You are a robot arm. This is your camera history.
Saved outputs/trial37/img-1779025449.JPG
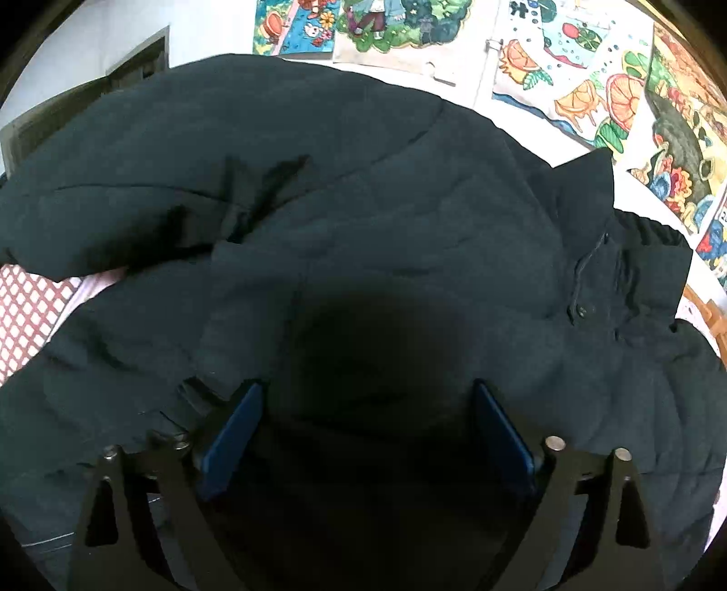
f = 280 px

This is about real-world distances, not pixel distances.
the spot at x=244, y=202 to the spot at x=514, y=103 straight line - 45.7 cm
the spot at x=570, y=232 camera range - 20.6 cm
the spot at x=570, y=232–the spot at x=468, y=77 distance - 34.1 cm
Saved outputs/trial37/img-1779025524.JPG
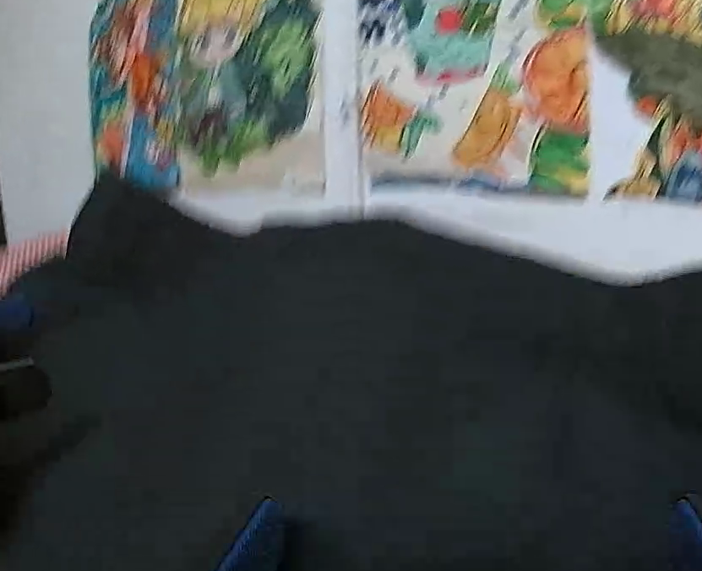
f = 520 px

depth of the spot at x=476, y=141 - 55.3 cm
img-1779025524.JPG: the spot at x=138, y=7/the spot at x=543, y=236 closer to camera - the spot at x=543, y=236
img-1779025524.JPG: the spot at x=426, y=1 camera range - 53.2 cm
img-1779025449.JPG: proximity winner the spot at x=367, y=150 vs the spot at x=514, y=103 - the spot at x=367, y=150
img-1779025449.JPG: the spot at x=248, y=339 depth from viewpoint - 11.6 cm
